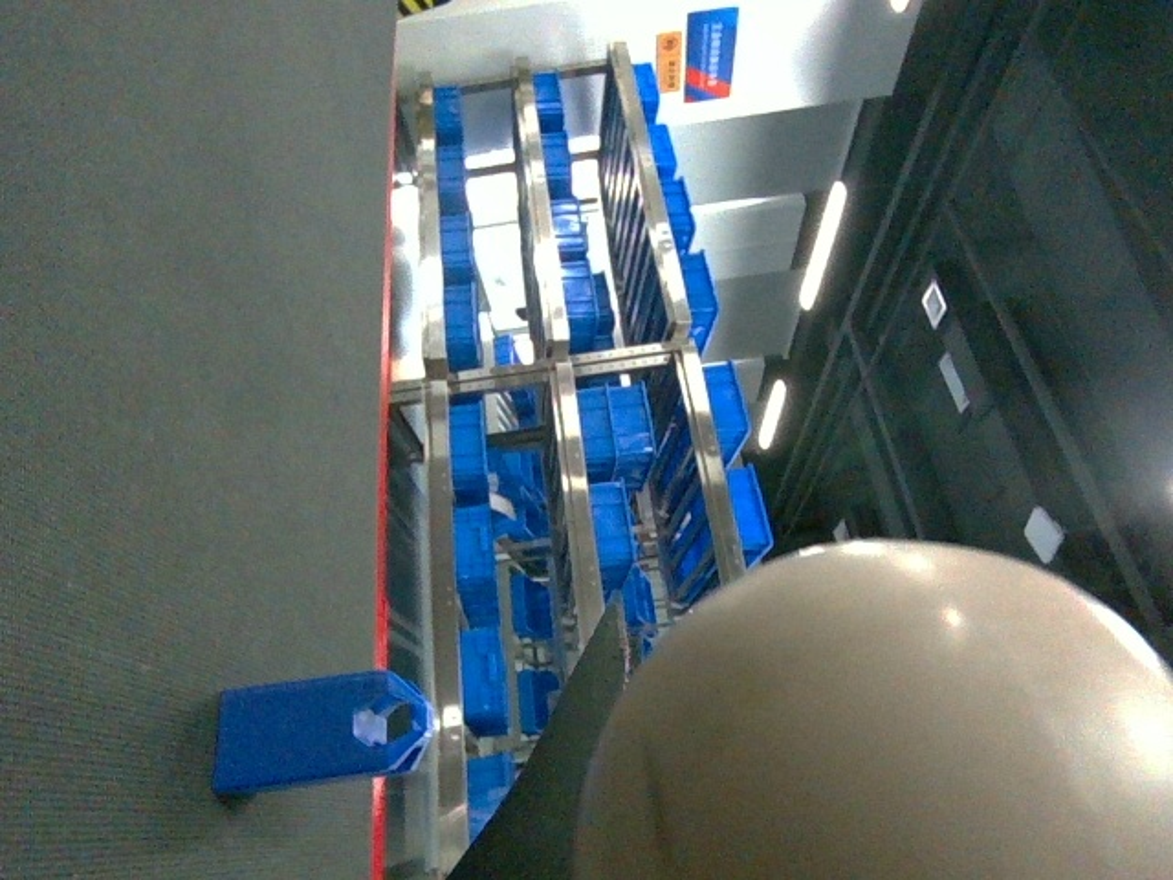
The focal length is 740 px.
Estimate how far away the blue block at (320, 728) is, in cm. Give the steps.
Real span ≈ 4.5 cm
Edge pixels: (314, 678), (327, 780)
Apparent span = sqrt((327 - 314)^2 + (780 - 678)^2) = 103 px
Distance = focal length * real span / apparent span = 740 * 4.5 / 103 = 32.3 cm
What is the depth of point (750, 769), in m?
0.07
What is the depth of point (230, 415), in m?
0.42
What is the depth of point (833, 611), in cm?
7.7
